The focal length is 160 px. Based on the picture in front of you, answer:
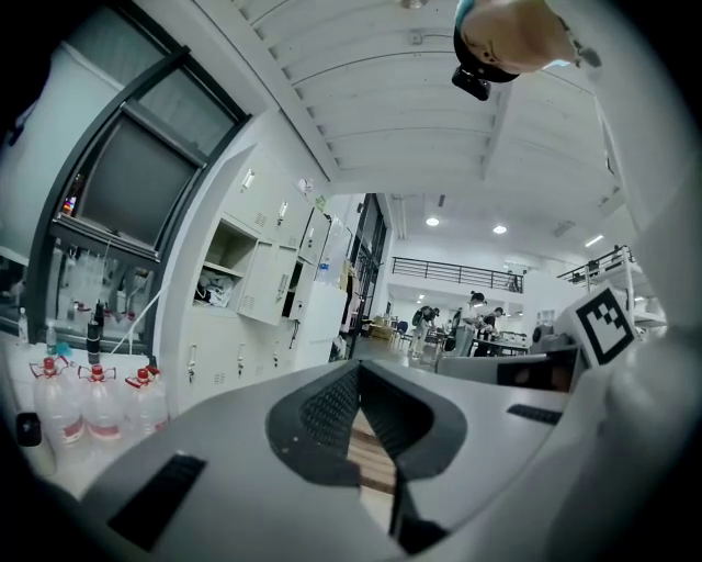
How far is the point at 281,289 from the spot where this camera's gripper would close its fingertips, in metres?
0.780

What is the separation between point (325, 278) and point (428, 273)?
4702mm

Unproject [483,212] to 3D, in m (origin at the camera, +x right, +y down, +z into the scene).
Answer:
(4.142, -2.161, 4.260)

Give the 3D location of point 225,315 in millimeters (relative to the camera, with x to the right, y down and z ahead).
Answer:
(-635, 177, 701)

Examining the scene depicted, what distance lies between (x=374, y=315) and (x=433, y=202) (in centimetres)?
400.8

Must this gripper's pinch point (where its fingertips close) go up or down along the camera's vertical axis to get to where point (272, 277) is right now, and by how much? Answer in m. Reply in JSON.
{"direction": "up", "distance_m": 0.070}

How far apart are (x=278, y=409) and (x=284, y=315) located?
117.9cm

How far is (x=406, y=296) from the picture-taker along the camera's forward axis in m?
5.346

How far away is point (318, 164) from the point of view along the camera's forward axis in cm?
180.4

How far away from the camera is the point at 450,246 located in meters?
5.257

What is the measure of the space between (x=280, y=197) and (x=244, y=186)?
0.257 m

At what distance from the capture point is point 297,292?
1.115 meters

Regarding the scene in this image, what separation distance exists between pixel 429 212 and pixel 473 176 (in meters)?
4.031

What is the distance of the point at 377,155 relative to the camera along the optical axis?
67.89 inches

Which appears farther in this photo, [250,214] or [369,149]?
[369,149]

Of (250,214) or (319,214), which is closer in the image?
(250,214)

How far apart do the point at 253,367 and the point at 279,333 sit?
28.3cm

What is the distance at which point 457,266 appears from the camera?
4.996 metres

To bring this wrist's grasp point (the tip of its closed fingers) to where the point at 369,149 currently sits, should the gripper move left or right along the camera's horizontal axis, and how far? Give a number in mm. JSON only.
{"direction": "right", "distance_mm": 186}

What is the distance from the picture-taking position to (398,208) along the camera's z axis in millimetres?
5241

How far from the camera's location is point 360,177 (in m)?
1.965

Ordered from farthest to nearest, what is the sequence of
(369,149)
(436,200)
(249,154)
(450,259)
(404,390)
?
1. (450,259)
2. (436,200)
3. (369,149)
4. (249,154)
5. (404,390)

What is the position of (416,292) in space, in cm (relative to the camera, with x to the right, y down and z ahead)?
(209.8, 40.6, 527.2)

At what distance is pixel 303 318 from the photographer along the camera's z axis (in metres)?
1.335

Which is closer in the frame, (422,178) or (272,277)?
(272,277)

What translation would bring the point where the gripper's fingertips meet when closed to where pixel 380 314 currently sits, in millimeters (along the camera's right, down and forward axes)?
(840, 1012, 4940)

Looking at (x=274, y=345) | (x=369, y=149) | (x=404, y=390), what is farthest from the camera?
(x=369, y=149)
